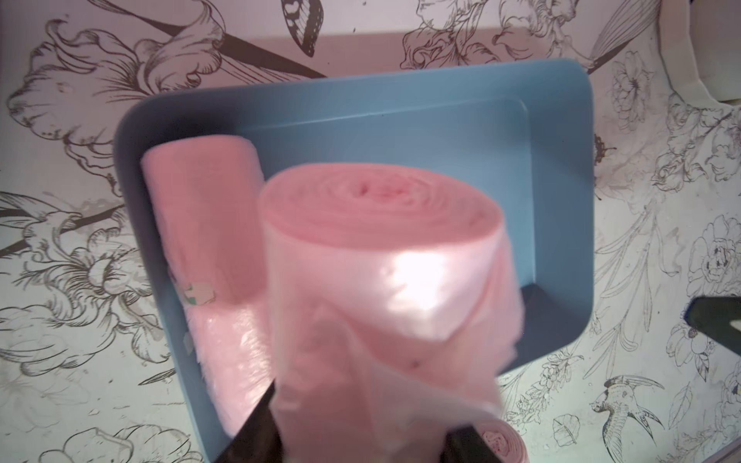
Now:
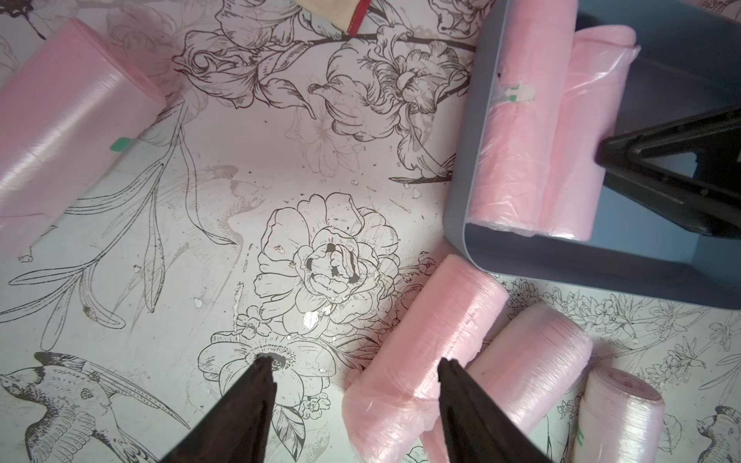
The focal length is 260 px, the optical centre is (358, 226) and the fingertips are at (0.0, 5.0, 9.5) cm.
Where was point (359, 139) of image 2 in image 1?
[71, 366]
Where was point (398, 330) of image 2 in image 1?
out of view
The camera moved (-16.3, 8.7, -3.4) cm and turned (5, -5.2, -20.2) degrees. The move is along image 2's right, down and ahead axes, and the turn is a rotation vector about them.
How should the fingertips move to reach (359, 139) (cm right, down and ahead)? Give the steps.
In image 1: (71, 366)
Lens distortion: small
Corrected for the turn = (71, 366) rotated by (-5, 5.2, 20.2) degrees = (79, 282)
Parallax in x = 79 - 359 = -280 px
Pixels from centre = 79 - 358 = -279 px
Depth = (focal length * move right - pixels from centre * move ahead) / parallax = (260 * (-16.3) - (-279) * (-3.4)) / (-280) = (-4238 - 948.6) / (-280) = -5186.6 / (-280) = 18.5 cm
Right of the camera ~ 0.0 cm
Down from the camera ~ -5.8 cm
From the fingertips = (right, down, depth) - fingertips = (0.0, -5.8, 18.5) - (0.0, 5.0, 9.5) = (0.0, -10.8, 9.0) cm
Between the fingers? no
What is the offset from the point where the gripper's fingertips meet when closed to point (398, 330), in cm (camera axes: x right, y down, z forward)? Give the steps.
In image 1: out of view, so can't triangulate
Estimated depth ~ 18.7 cm
Right of the camera ~ 2.8 cm
Down from the camera ~ 7.0 cm
From the fingertips = (right, down, depth) - fingertips = (2.8, 7.0, 18.7) - (0.0, 5.0, 9.5) = (2.8, 2.0, 9.2) cm
Between the fingers? no
